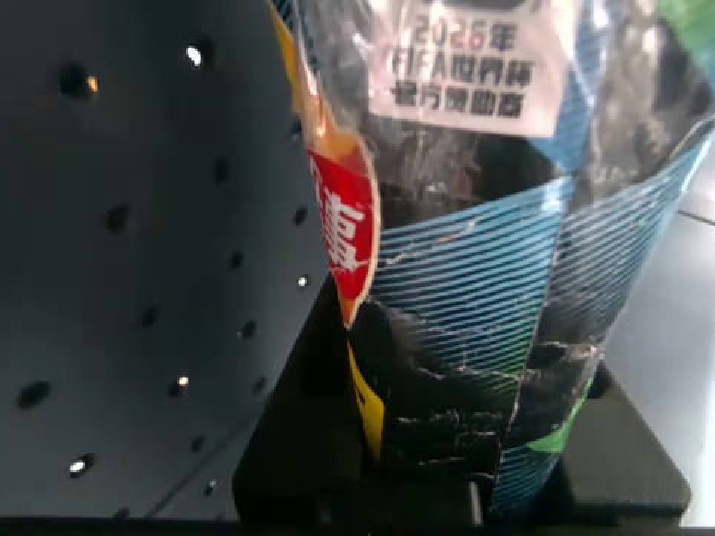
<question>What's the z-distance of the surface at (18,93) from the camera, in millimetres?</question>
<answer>66</answer>
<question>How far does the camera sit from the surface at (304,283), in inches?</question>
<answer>5.8</answer>
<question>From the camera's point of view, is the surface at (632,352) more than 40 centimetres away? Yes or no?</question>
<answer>No</answer>
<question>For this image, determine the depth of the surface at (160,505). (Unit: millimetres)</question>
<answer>130</answer>
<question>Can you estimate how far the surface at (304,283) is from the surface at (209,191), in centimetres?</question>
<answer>5.4</answer>
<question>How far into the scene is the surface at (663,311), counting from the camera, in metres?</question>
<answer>0.321</answer>
